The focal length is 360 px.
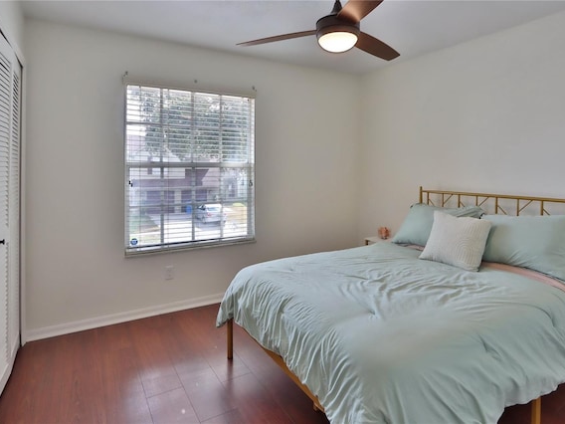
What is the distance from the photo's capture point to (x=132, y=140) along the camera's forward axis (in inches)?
121

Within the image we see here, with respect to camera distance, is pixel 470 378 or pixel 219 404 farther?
pixel 219 404

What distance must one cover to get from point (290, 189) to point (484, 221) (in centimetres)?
197

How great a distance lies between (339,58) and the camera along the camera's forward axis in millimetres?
3608

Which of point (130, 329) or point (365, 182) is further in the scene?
point (365, 182)

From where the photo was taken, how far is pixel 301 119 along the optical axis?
154 inches

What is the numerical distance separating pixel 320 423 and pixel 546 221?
6.17 feet

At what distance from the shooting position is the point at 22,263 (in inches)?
105

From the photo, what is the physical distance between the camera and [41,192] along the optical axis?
279 cm

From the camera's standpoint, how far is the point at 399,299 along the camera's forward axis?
69.9 inches

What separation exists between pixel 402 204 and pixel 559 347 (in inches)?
86.9

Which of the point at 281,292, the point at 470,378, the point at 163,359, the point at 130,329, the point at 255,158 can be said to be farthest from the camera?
the point at 255,158

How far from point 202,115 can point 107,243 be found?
1.39 metres

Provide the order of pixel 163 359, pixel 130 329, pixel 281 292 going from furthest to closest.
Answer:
1. pixel 130 329
2. pixel 163 359
3. pixel 281 292

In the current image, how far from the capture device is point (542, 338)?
1.70 m

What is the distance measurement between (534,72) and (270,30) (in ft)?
6.73

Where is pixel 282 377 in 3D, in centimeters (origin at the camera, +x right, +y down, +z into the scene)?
(0, 103, 225)

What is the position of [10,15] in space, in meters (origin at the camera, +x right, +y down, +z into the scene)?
(-1.60, -1.16, 2.15)

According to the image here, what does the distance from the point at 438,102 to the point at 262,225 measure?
82.7 inches

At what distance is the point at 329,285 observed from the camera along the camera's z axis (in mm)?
2004

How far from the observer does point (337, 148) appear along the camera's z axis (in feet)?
13.7

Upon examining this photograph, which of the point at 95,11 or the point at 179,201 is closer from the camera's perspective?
the point at 95,11

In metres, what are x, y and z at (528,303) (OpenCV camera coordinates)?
(1.24, 0.46, 1.80)
